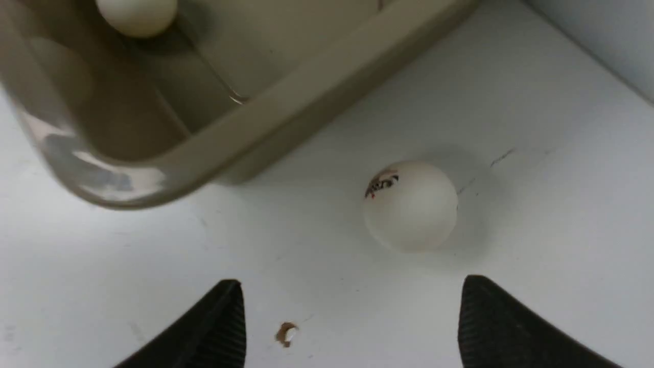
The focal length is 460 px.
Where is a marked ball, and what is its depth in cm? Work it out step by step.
Position in the image: (410, 207)
Endpoints: (362, 206), (458, 206)
Size in pixels = 458 - 362 = 96 px
Real size ~ 4.2 cm
Depth = focal length * real size / size in pixels = 460 * 4.2 / 96 = 20.1 cm
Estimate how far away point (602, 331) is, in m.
0.207
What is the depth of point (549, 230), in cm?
22.6
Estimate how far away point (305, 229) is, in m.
0.233
